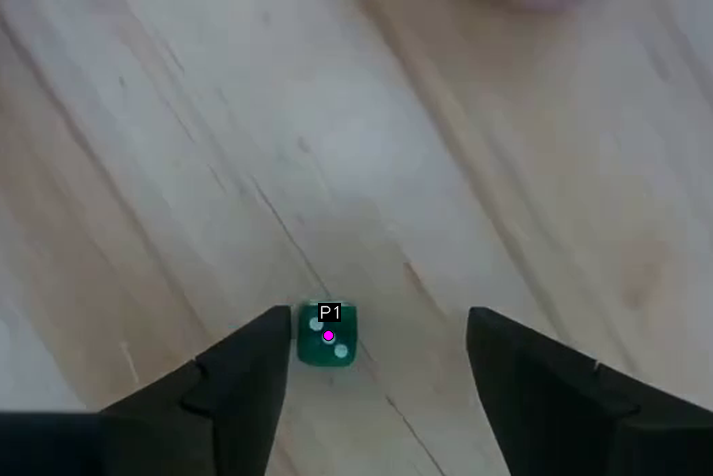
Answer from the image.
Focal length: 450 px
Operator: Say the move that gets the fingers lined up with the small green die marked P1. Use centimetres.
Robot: Left: 1.3 centimeters and down: 0.2 centimeters
